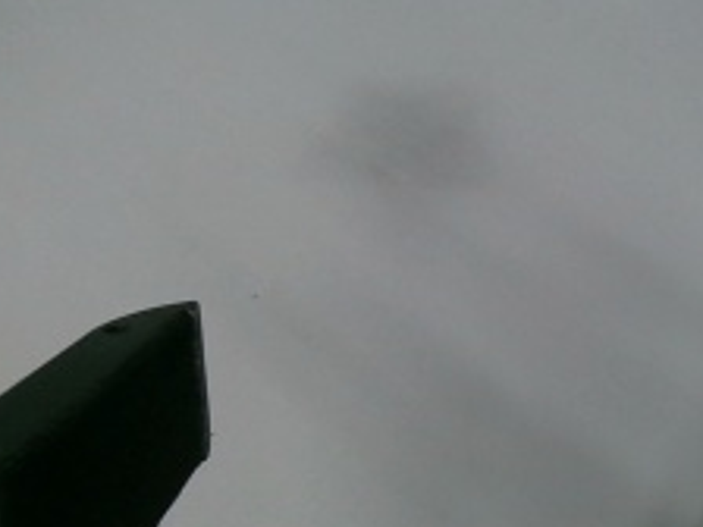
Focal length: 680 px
Operator: How much greater is the camera distance to the spot at pixel (227, 45) than to the spot at pixel (349, 208)?
Robot: Approximately 5.5 cm
Operator: What's the distance from my viewpoint to the spot at pixel (387, 67)?
Robot: Approximately 28.6 cm
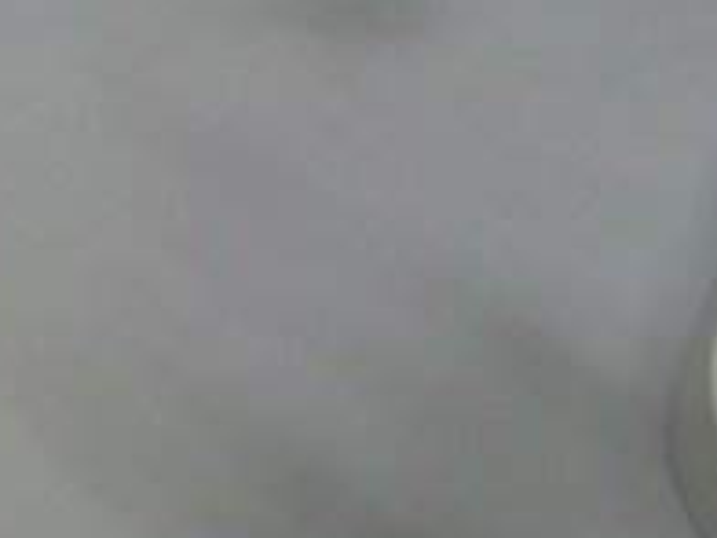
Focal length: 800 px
Operator: How much greater is the camera distance to the spot at pixel (316, 31) than to the spot at pixel (71, 506)?
Robot: Approximately 9.2 cm
Operator: What's the distance from my viewpoint to the spot at pixel (283, 338)?
Robot: Approximately 22.3 cm
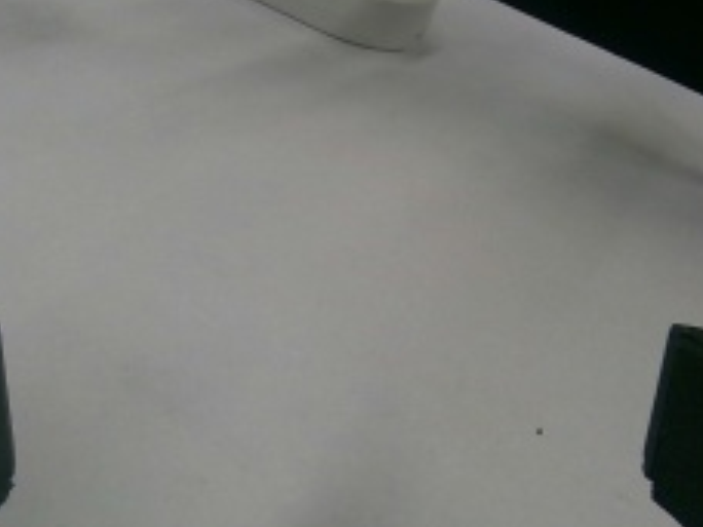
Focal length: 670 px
Operator: How much greater is the camera distance to the spot at pixel (516, 60) than to the spot at pixel (630, 238)?
Robot: Approximately 14.1 cm
Operator: What's the distance from my viewpoint to the spot at pixel (630, 297)?
Robot: Approximately 30.5 cm
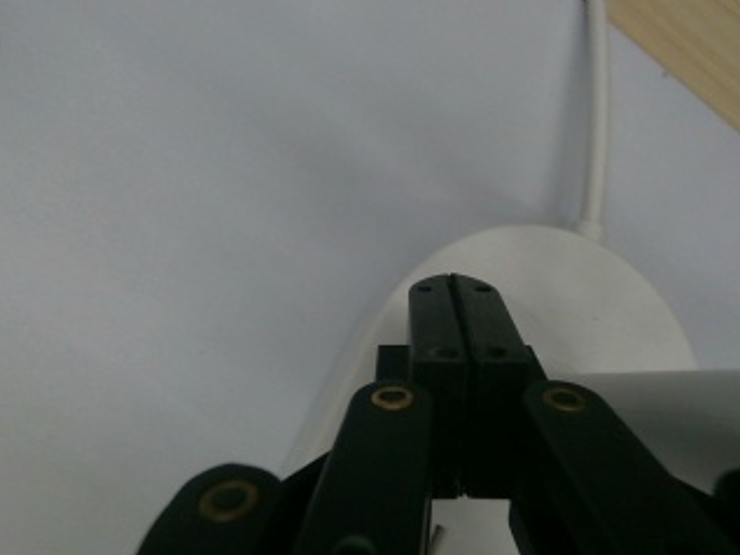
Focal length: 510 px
Operator: How much greater is the camera distance to the spot at pixel (610, 108) than to the spot at pixel (526, 413)?
Robot: Approximately 11.7 cm
Operator: What's the distance from my viewpoint to the spot at pixel (239, 264)?
Robot: Approximately 14.5 cm
